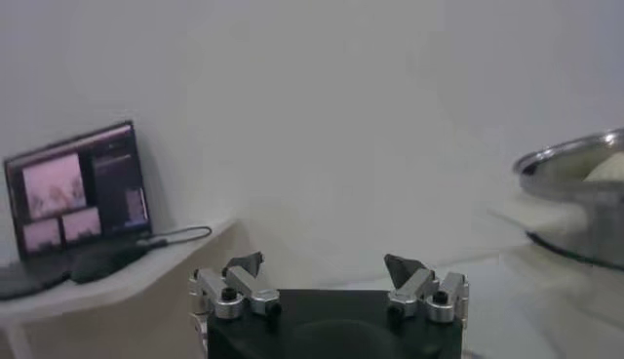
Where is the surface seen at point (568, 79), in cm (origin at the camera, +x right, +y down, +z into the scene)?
(46.5, -18.4, 57.8)

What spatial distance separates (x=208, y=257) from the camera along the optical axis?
75.1 centimetres

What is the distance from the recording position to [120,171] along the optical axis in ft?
2.337

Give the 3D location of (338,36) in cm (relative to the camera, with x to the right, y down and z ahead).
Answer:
(5.1, -28.7, 63.9)

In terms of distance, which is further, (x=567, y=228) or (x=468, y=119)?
(x=468, y=119)

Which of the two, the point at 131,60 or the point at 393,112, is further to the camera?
the point at 131,60

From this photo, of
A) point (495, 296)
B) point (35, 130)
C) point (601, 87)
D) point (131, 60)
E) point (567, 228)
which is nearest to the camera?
point (567, 228)

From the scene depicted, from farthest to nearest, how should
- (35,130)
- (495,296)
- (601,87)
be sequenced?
1. (35,130)
2. (601,87)
3. (495,296)

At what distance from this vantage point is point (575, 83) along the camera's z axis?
57.6cm

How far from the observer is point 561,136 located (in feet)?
1.941

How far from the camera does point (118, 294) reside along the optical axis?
0.382m

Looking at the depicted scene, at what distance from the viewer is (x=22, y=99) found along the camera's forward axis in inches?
30.79

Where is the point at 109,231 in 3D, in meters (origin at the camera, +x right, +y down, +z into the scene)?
(-0.458, 0.114, 0.715)

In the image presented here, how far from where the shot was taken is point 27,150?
79.7 cm

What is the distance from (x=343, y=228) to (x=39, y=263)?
62.7cm

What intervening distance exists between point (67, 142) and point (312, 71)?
592 mm

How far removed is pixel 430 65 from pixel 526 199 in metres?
0.375

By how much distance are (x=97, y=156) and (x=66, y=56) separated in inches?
10.00

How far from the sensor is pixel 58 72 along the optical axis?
2.476 ft

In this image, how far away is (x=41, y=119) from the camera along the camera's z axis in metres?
0.780

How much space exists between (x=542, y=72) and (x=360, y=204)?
41.7cm

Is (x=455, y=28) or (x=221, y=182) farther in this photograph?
(x=221, y=182)

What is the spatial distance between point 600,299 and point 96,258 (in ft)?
1.915
